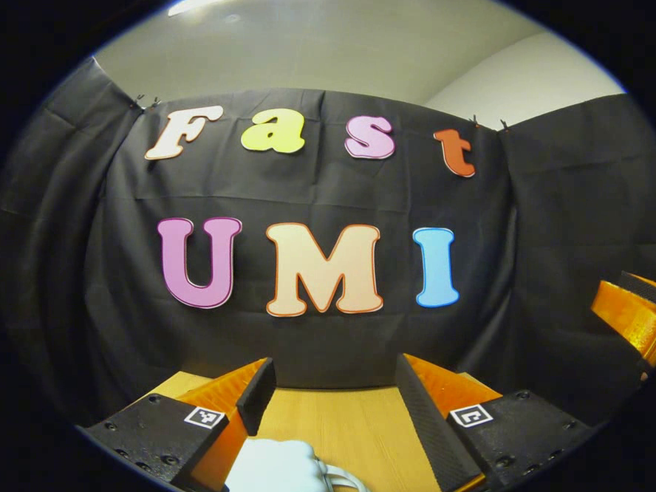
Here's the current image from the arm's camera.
Operator: Judging from the image, how far is pixel x=389, y=103 from pixel x=306, y=288?
[A] 1.898 meters
[B] 0.212 meters
[C] 0.914 meters
[D] 0.440 meters
Robot: C
Operator: What's the camera's distance to pixel x=400, y=224?
[A] 2.445 meters
[B] 1.352 meters
[C] 0.748 meters
Robot: C
Operator: How long would a straight line from pixel x=327, y=82 to pixel x=190, y=164 be?
[A] 1.073 meters
[B] 0.662 meters
[C] 1.740 meters
[D] 2.820 meters
Robot: C
Operator: Report the depth value at pixel x=171, y=133.
[A] 1.035 meters
[B] 0.691 meters
Robot: B
Operator: Now determine: pixel x=190, y=164 or pixel x=389, y=103, which is farther from the camera?
[A] pixel x=190, y=164
[B] pixel x=389, y=103
Robot: B
Operator: Pick the nearer of pixel x=327, y=82 and pixel x=306, y=288.
[A] pixel x=306, y=288
[B] pixel x=327, y=82
Robot: A
Operator: Could you check if pixel x=190, y=279 is closer to the camera than 0.3 meters?
[A] No
[B] Yes
Robot: A
Operator: How far is pixel x=400, y=224 from pixel x=171, y=133?
[A] 0.972 meters
[B] 0.602 meters
[C] 1.568 meters
[D] 0.373 meters
Robot: A
